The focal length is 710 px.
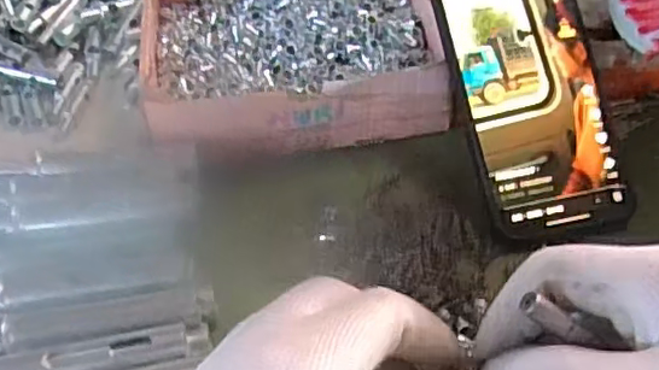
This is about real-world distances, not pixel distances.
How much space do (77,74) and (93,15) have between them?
0.051 m

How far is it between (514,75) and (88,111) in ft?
0.882

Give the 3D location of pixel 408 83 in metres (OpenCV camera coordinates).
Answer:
(0.044, -0.056, 0.392)

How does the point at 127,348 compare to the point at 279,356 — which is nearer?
the point at 279,356

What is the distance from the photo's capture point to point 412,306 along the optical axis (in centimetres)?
23.1

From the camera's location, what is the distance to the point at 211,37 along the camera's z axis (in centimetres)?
43.6

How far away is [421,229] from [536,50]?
0.380 ft

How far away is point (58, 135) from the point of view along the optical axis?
17.59 inches

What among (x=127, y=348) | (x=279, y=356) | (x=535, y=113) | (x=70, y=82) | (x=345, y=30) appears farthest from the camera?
(x=70, y=82)

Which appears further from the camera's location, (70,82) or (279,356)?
(70,82)

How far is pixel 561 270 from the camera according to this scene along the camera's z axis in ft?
0.763

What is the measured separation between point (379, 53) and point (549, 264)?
0.702ft

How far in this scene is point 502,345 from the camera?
0.236 metres

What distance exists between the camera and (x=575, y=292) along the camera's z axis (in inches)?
9.04

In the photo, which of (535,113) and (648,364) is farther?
(535,113)

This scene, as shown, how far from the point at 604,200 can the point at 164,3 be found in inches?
11.77

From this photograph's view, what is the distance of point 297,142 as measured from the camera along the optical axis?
0.406 m

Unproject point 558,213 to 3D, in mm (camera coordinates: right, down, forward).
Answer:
(117, 15, 362)

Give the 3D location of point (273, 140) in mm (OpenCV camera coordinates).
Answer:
(-32, -25, 400)

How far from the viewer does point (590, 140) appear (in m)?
0.372

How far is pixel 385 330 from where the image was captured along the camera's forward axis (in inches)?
8.56

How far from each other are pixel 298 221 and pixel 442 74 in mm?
115

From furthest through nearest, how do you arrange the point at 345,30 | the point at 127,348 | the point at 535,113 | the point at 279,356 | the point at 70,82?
the point at 70,82, the point at 345,30, the point at 535,113, the point at 127,348, the point at 279,356
